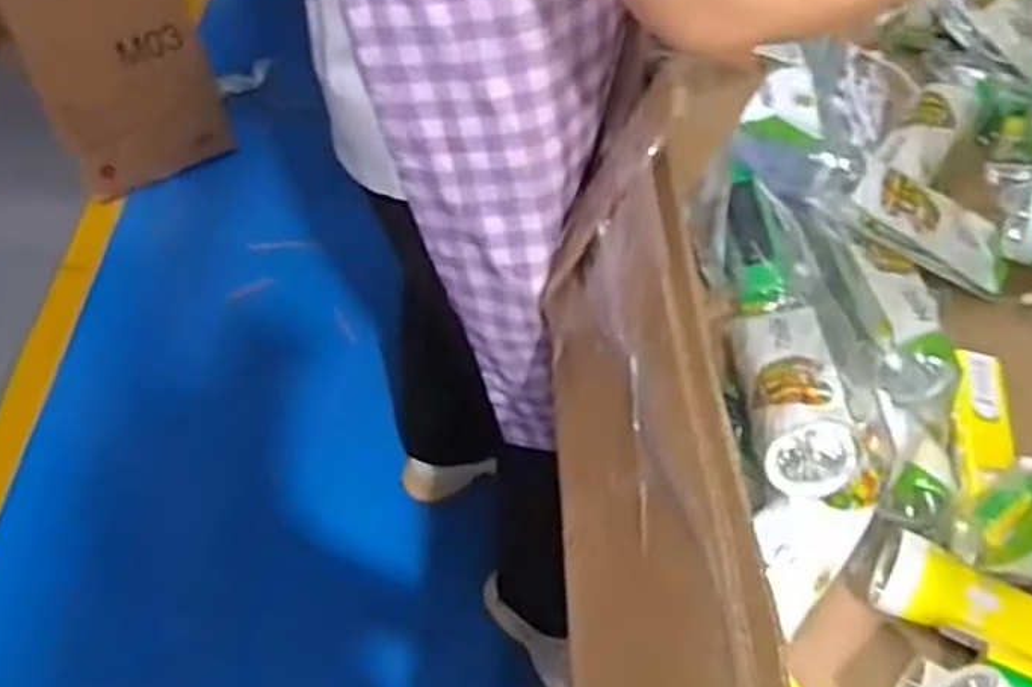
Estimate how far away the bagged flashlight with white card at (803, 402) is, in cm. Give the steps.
Opposite edges: (775, 305), (819, 501)
Actual size ≈ 13.2 cm
Apparent size = sqrt((819 - 775)^2 + (501 - 305)^2) = 201 px
Focal length ≈ 960 px
Distance = focal length * actual size / apparent size = 960 * 13.2 / 201 = 63.0 cm
